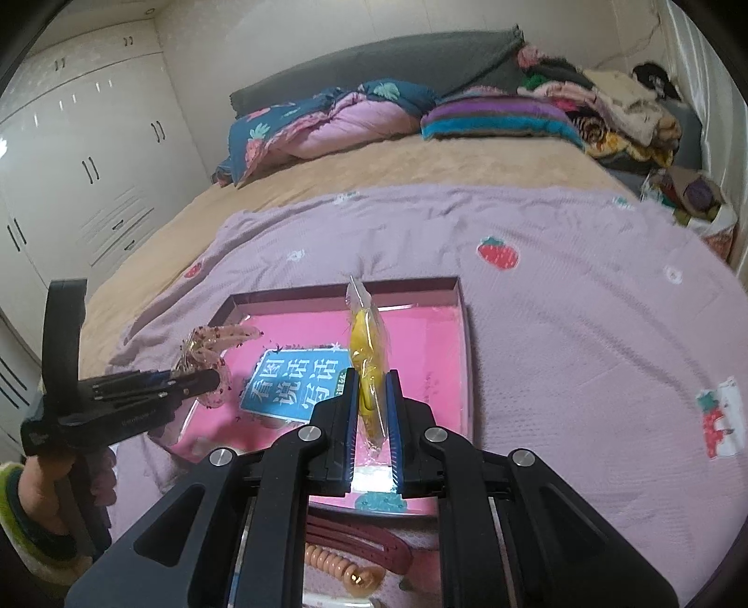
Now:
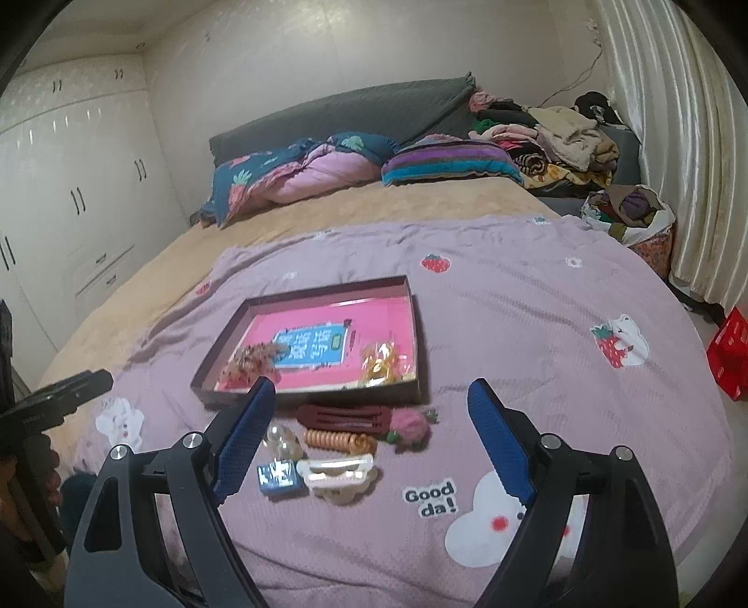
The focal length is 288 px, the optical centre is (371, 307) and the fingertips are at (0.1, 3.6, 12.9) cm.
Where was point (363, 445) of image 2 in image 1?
[364, 586]
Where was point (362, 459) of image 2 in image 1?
[361, 603]
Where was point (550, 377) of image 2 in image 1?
[645, 482]
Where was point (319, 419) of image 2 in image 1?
[311, 530]
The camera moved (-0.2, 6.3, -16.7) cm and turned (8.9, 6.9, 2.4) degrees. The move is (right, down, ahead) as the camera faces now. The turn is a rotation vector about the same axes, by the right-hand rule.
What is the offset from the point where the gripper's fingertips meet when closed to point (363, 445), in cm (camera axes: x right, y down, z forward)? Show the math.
Match in image 1: (364, 586)
Lens distortion: too large to triangulate
Estimated depth ≈ 26.4 cm
Right of the camera ≈ -0.8 cm
Down from the camera ≈ 13.7 cm
From the fingertips = (right, down, depth) − fingertips = (-0.8, 13.7, 26.4) − (0.1, 3.6, 12.9) = (-0.9, 10.1, 13.5) cm
Between the fingers? no
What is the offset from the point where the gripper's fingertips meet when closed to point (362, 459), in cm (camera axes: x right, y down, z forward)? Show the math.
Match in image 1: (361, 603)
Lens distortion: too large to triangulate
Estimated depth ≈ 24.1 cm
Right of the camera ≈ -0.9 cm
Down from the camera ≈ 14.2 cm
From the fingertips = (right, down, depth) − fingertips = (-0.9, 14.2, 24.1) − (0.1, 3.6, 12.9) = (-1.0, 10.6, 11.2) cm
Between the fingers? no
